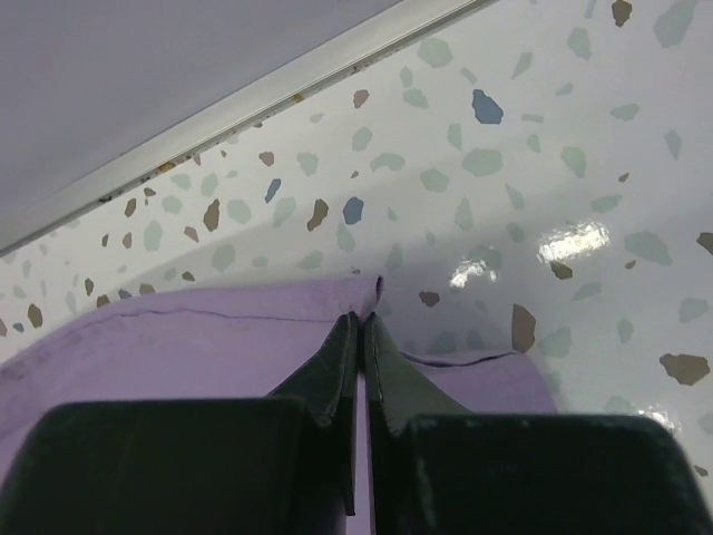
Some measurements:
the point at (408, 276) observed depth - 24 cm
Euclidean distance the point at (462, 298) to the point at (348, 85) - 14 cm
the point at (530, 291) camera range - 22 cm
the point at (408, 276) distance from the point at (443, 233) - 3 cm
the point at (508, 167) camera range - 23 cm
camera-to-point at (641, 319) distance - 21 cm
